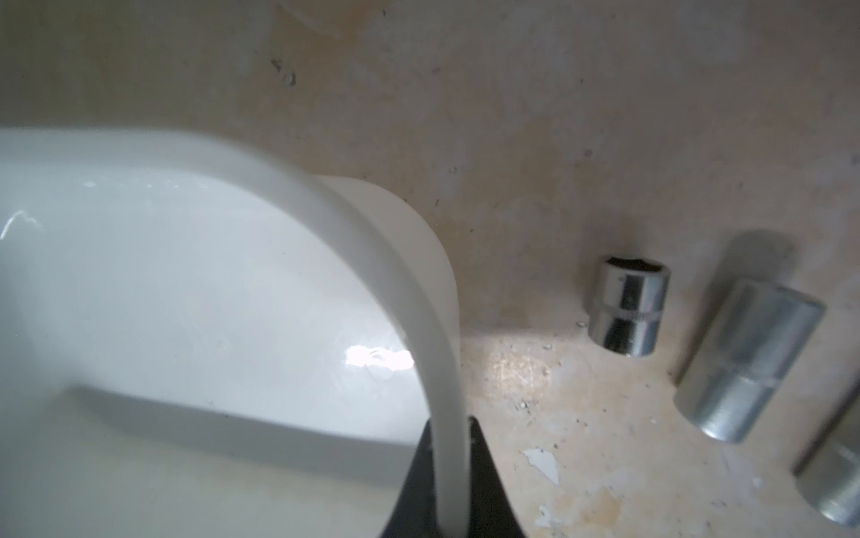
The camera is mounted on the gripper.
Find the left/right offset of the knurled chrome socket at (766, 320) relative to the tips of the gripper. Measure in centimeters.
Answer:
9.0 centimeters right
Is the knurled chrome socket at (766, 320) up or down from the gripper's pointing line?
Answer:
up
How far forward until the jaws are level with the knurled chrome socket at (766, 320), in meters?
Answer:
0.007 meters
